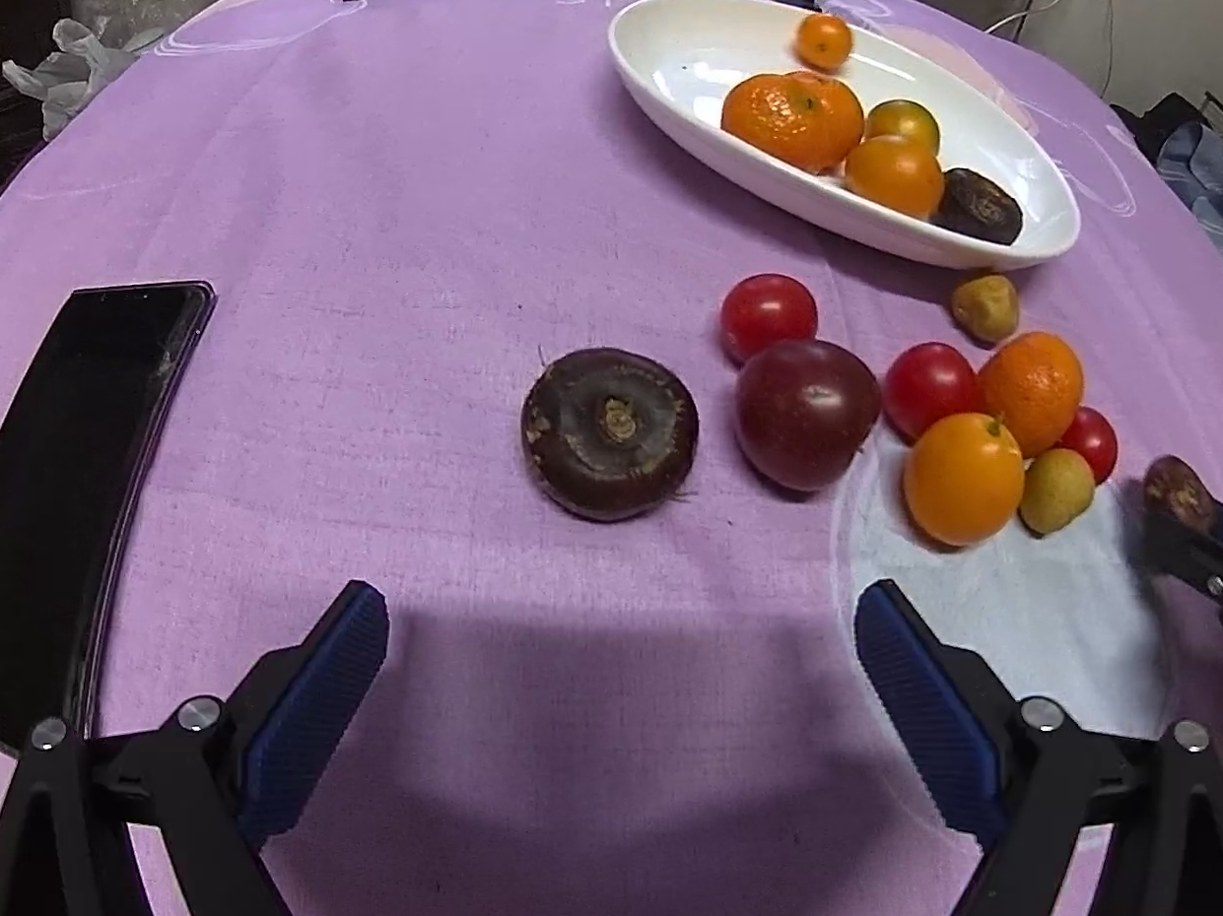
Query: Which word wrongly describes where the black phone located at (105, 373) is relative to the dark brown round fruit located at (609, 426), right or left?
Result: right
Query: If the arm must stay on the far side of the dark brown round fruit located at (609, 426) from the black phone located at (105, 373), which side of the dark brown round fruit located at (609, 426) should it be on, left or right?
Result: right
